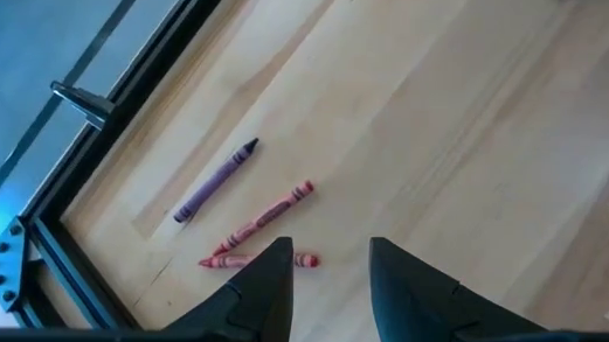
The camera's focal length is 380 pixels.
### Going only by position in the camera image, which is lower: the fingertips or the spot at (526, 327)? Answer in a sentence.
In the camera image, the spot at (526, 327) appears lower than the fingertips.

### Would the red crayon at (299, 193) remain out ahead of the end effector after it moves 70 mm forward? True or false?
True

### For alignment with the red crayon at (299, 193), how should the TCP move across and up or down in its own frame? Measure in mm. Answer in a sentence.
Move 11 mm left and 40 mm down.

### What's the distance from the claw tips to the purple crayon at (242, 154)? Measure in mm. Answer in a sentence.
The purple crayon at (242, 154) is 199 mm away.

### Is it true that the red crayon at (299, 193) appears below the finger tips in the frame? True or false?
False.

